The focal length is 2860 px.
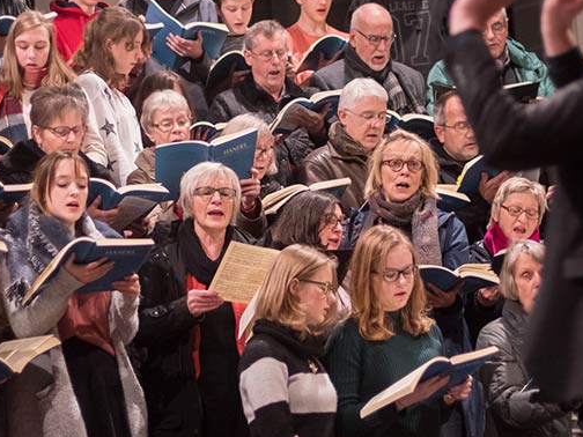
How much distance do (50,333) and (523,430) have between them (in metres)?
1.91

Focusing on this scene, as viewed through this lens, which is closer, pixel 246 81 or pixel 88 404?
pixel 88 404

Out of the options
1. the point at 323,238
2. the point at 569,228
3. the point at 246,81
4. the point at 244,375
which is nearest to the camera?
the point at 569,228

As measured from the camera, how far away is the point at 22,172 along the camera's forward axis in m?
10.5

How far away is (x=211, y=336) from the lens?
9.87 m

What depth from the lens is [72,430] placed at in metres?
8.89

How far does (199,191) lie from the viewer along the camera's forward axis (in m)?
10.1

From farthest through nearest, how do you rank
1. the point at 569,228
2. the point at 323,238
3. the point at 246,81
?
the point at 246,81 > the point at 323,238 > the point at 569,228

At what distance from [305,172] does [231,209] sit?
6.43 feet

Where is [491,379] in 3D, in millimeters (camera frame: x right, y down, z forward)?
(714, 577, 10250)

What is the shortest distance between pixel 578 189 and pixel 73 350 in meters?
4.78

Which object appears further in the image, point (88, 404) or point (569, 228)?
point (88, 404)

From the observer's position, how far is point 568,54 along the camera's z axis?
4985 millimetres

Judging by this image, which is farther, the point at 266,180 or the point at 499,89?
the point at 266,180

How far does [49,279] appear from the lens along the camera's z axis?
850 cm

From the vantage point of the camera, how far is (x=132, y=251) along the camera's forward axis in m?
8.59

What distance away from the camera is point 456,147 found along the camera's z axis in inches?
505

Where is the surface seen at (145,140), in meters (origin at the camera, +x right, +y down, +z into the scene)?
(-0.62, -0.33, 12.09)

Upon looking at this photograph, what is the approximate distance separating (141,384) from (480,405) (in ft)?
4.86

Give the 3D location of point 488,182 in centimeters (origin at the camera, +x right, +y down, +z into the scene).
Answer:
(83, -15, 1209)

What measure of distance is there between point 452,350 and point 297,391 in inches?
74.8

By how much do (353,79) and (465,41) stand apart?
8.57 metres

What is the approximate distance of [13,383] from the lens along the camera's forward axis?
901 cm
